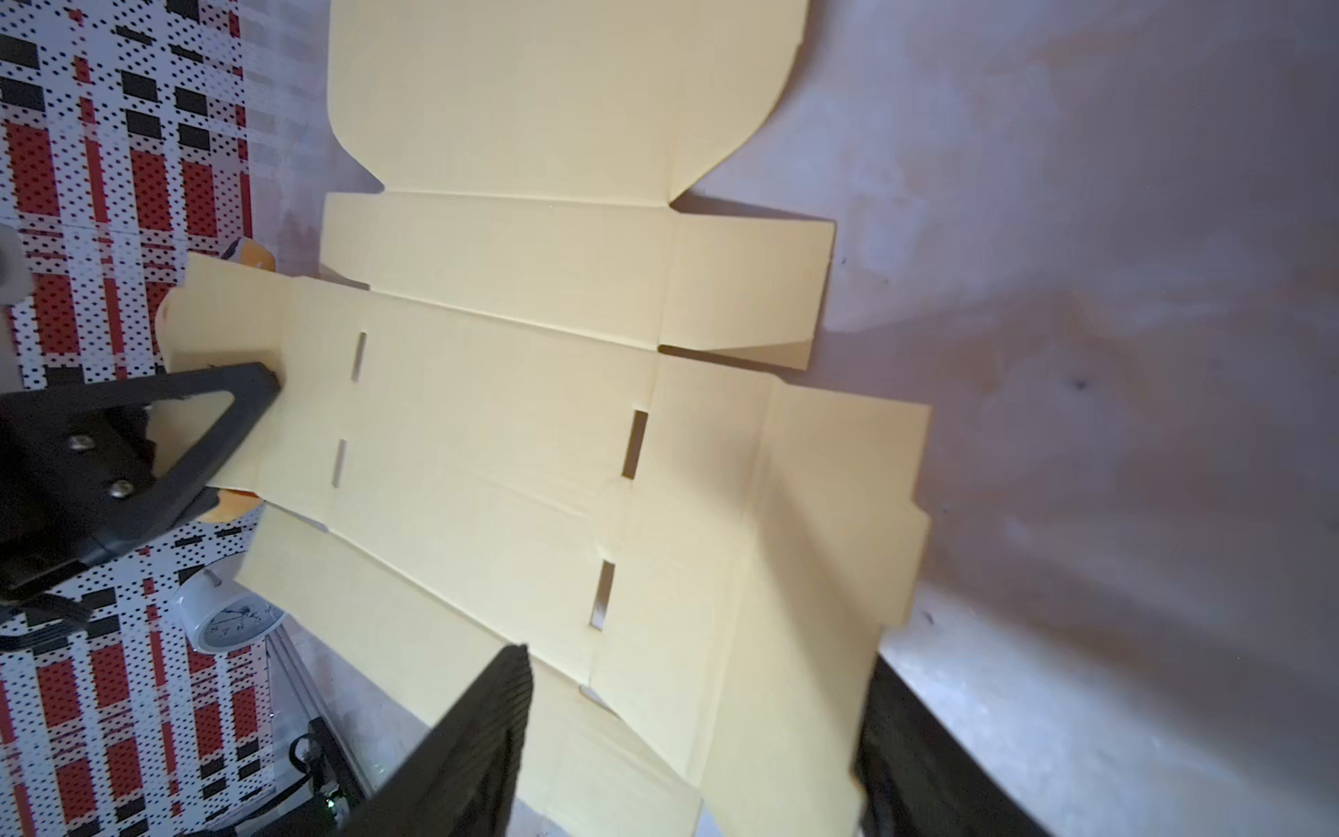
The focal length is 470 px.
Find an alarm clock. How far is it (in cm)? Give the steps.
Position in the image: (225, 614)
Edge pixels: (199, 571), (248, 644)
Apparent span = √((248 − 199)² + (644 − 571)²) = 88 px
Actual span ≈ 8.9 cm
Depth = focal length × actual span ÷ apparent span = 470 × 8.9 ÷ 88 = 47.5 cm
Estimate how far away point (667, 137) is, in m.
0.135
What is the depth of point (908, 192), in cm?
10.7
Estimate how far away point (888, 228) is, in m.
0.110
